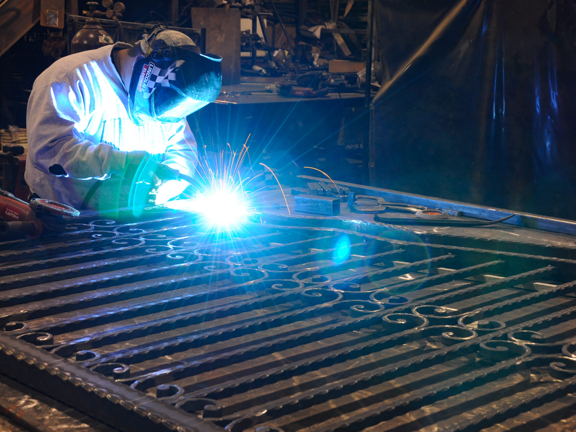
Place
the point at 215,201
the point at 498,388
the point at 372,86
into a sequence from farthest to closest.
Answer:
the point at 372,86, the point at 215,201, the point at 498,388

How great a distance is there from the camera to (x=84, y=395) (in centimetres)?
116

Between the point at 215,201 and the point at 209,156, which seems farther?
the point at 209,156

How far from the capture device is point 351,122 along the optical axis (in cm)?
930

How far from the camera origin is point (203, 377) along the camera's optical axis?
1303 mm

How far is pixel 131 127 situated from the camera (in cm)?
358

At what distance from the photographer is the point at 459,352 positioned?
1.42 meters

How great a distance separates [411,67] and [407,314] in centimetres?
464

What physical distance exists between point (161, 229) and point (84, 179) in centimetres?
81

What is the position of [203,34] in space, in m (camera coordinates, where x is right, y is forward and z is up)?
(-1.14, 7.89, 2.45)

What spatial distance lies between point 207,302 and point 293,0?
15.1 meters

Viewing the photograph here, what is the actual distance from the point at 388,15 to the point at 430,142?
4.50 feet

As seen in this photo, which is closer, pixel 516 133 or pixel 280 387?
pixel 280 387

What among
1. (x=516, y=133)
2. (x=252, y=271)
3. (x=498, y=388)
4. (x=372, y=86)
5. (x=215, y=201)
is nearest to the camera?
(x=498, y=388)

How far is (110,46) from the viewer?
3379 mm

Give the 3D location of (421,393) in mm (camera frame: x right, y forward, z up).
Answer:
(273, 1199, -363)

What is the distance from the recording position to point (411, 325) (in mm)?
1623

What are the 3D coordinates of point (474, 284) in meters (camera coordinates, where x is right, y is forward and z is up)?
(0.65, 2.06, -0.24)

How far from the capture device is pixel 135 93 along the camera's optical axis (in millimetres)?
3108

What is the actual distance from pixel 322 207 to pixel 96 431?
1886 millimetres

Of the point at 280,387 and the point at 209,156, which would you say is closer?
the point at 280,387

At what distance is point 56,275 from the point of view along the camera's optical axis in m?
1.90

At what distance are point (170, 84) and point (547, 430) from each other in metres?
2.37
